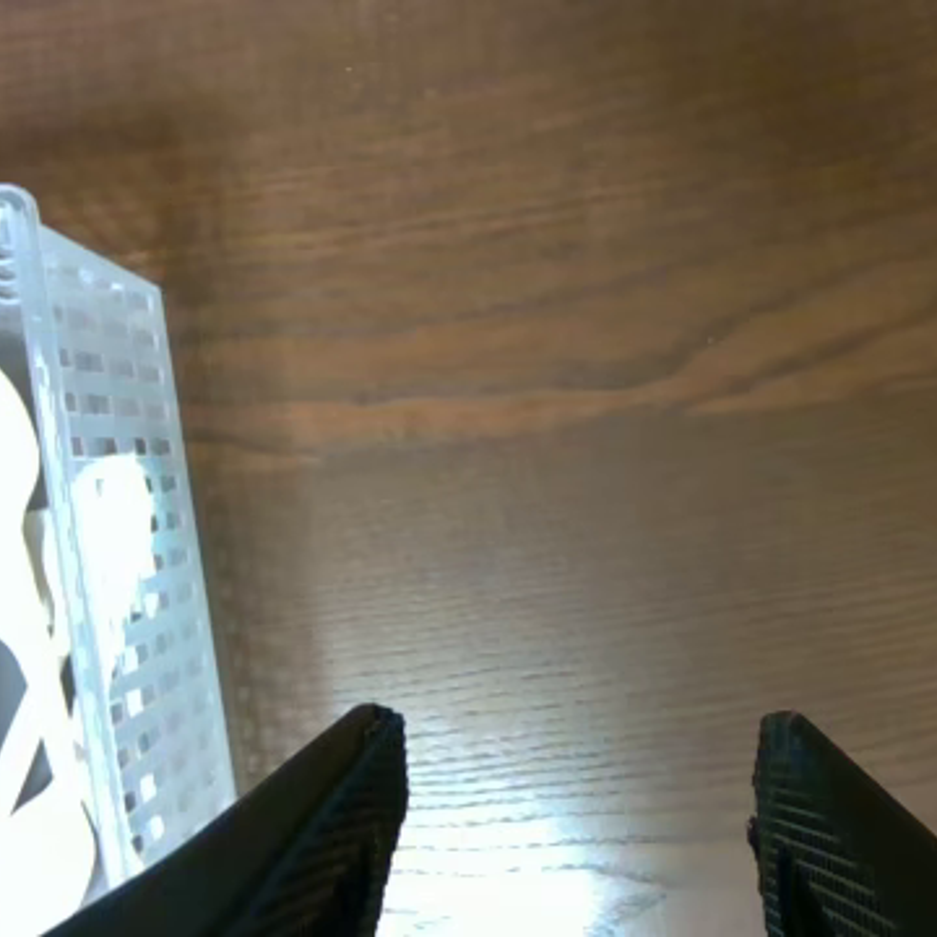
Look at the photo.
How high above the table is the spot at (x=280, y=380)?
0.0 cm
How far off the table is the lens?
32.2 cm
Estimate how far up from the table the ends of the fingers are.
22.8 cm
